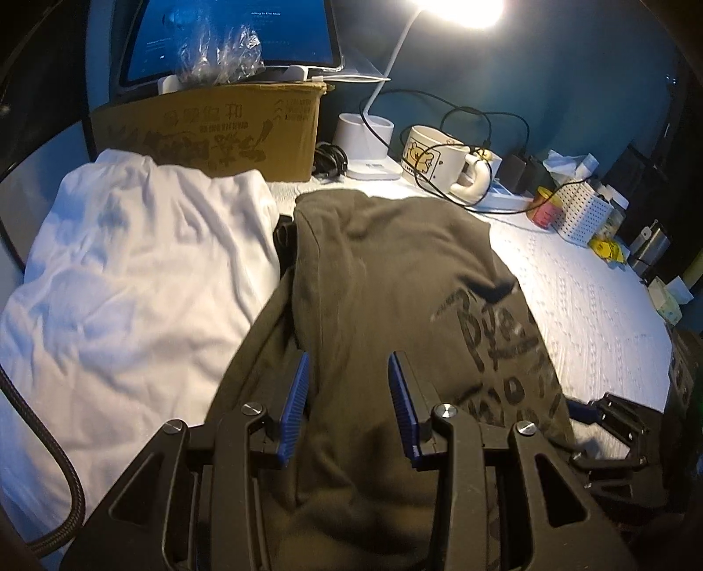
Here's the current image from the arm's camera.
Q: Where in the image do you see the cardboard box, and how far from the camera (in inches)? Don't guess: give 'null' if it isn't shown.
A: <211, 131>, 8.5 in
Q: The surface at <280, 483> — depth?
A: The camera is separated from the surface at <280, 483> by 4.1 in.
Q: Where in the image can you see the white garment? Don't guess: give 'null' if it isn't shown.
A: <131, 272>
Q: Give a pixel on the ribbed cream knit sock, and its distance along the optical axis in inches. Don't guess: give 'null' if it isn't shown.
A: null
Q: Now determine: the surface at <460, 374> or the surface at <293, 178>, which is farther from the camera?
A: Of the surface at <460, 374> and the surface at <293, 178>, the one farther from the camera is the surface at <293, 178>.
Q: Find the cream mug. Give the pixel, then the depth in inches. Don't guess: give 'null' if it isn't shown.
A: <439, 162>, 13.3 in
